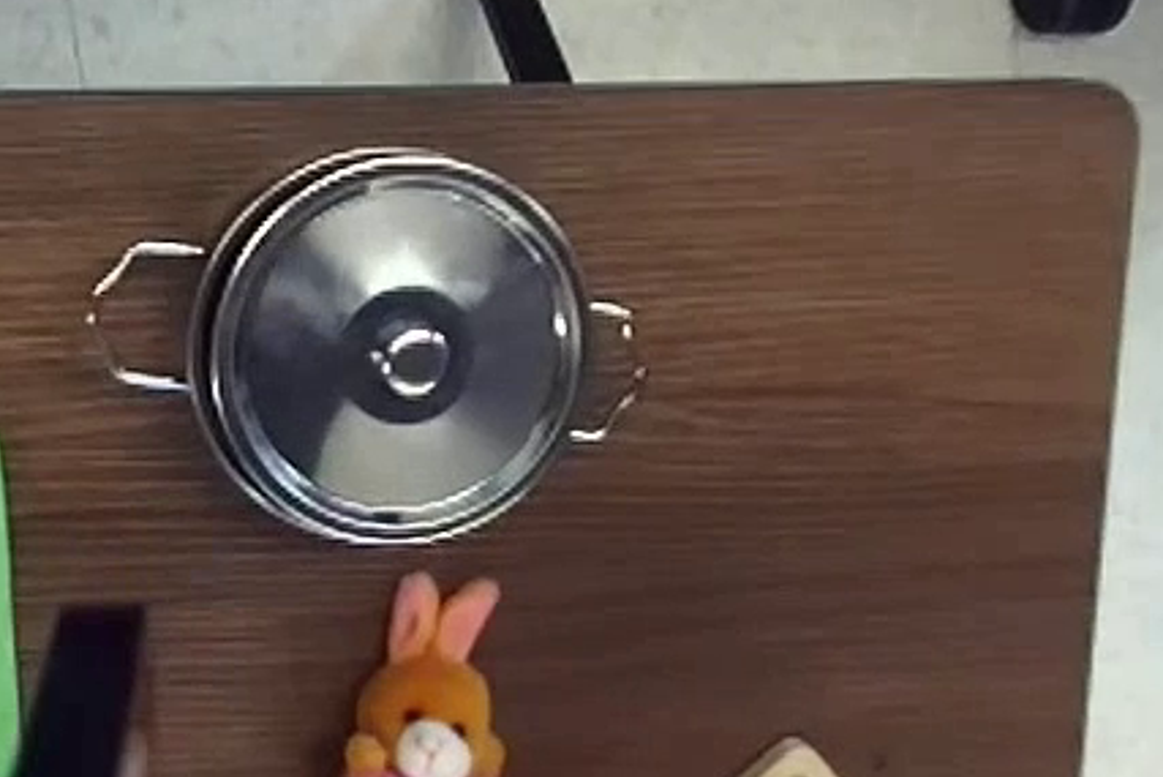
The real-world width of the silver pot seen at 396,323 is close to 4.0 inches.
